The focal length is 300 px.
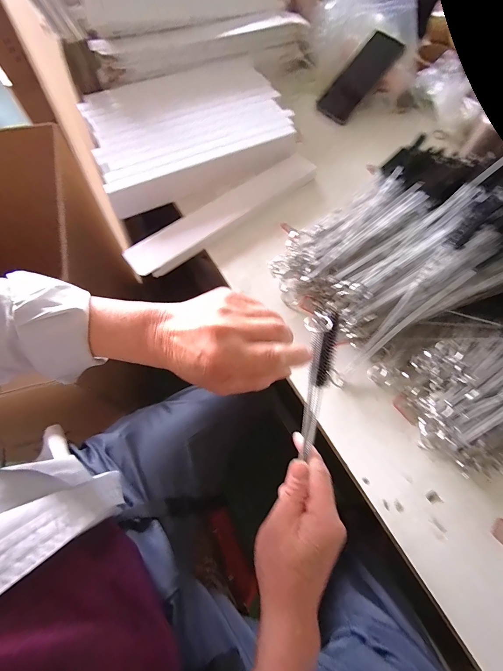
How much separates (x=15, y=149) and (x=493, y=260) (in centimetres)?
95.6

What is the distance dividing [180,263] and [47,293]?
20.4 cm

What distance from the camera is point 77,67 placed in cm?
49.3

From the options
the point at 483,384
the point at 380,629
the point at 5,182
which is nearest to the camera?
the point at 483,384

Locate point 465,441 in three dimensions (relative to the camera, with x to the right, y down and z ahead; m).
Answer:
(0.233, 0.115, 0.329)

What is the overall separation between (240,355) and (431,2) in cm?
79.9

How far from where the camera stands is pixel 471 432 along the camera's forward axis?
332mm

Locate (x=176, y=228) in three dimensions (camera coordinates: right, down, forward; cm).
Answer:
(-11.1, -15.8, 44.9)

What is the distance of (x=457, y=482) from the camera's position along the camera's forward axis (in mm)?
343

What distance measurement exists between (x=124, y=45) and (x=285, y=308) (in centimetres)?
51.0

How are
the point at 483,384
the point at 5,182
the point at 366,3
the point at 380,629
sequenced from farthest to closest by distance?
the point at 5,182
the point at 366,3
the point at 380,629
the point at 483,384

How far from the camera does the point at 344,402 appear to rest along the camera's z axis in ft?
1.214

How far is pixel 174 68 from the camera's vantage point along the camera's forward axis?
0.520 metres

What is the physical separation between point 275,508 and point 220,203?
41.4 cm

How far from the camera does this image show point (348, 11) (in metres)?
0.561

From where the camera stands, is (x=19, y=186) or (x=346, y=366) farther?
(x=19, y=186)

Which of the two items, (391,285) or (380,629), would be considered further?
(380,629)

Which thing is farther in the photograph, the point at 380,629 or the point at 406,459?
the point at 380,629

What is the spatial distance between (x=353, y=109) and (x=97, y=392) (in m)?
0.711

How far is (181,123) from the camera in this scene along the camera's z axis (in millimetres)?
480

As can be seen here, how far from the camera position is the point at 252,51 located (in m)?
0.533

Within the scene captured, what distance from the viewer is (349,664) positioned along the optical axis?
0.369 meters

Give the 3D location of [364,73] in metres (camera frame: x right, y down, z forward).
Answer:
(0.204, -0.471, 0.545)
